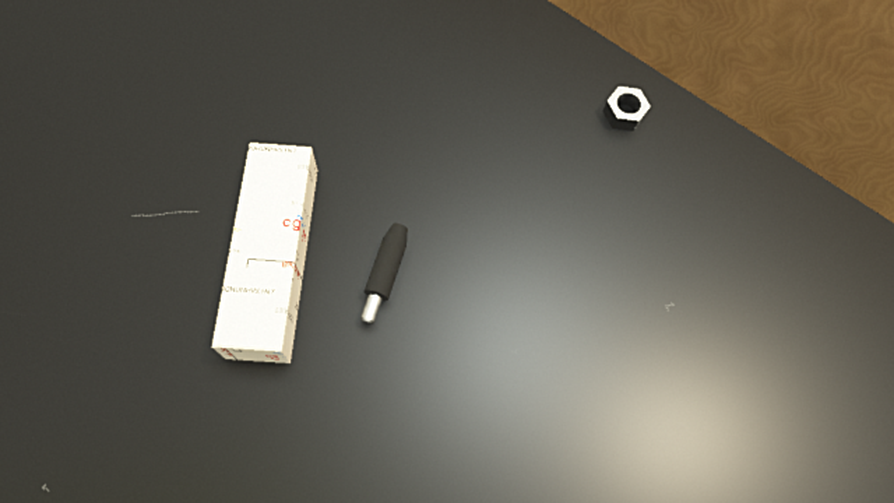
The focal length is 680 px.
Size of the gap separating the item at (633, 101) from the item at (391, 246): 10 cm
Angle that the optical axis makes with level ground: 68 deg
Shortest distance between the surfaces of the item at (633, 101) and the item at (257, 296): 13 cm
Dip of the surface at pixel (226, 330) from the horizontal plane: 0 deg
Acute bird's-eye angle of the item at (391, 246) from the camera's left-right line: 74 deg
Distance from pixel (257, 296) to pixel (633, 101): 18 cm
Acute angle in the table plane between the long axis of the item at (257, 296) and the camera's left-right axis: 87 deg
